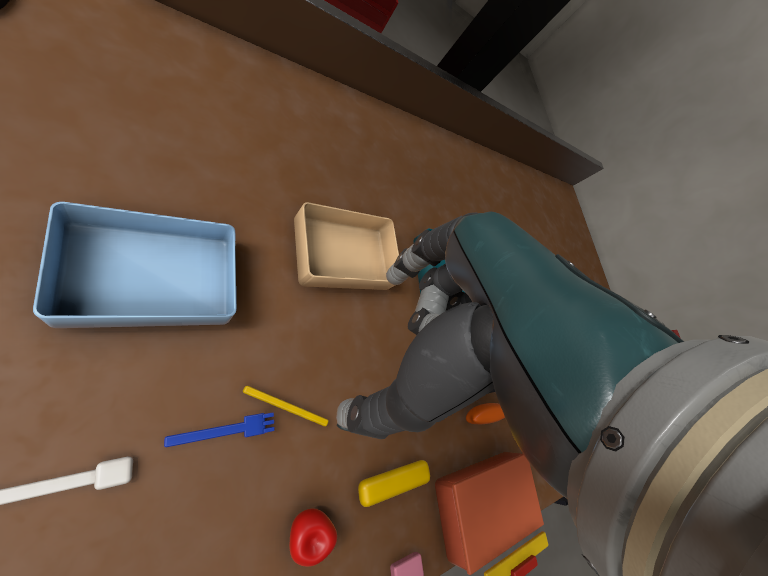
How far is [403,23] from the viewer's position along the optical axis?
9.394 feet

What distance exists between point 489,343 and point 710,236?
4.091 meters

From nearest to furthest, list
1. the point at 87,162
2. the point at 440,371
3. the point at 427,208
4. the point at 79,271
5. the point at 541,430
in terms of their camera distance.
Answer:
the point at 541,430, the point at 440,371, the point at 79,271, the point at 87,162, the point at 427,208

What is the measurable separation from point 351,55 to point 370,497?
0.822m

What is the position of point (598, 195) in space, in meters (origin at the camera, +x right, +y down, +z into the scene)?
(2.480, -1.069, 3.667)

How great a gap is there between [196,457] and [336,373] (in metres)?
0.205

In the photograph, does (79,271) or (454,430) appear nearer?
(79,271)

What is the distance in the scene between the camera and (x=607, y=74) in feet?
11.938

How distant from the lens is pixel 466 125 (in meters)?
0.913

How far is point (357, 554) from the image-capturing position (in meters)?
0.438

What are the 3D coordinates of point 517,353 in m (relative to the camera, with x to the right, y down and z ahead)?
(0.033, 0.016, 0.079)

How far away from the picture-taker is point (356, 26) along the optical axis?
625 mm

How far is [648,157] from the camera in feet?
10.802

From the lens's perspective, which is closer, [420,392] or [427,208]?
[420,392]

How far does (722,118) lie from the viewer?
2.856 meters

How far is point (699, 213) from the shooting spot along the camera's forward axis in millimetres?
2957

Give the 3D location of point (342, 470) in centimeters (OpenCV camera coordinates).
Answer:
(-6.1, 26.6, 46.2)

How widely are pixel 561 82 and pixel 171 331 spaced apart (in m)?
5.219

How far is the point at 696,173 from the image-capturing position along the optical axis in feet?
9.792

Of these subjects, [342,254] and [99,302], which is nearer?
[99,302]

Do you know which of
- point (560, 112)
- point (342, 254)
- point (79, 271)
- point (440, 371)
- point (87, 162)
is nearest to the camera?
point (440, 371)

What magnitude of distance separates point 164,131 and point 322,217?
26.1cm

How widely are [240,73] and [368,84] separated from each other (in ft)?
0.948
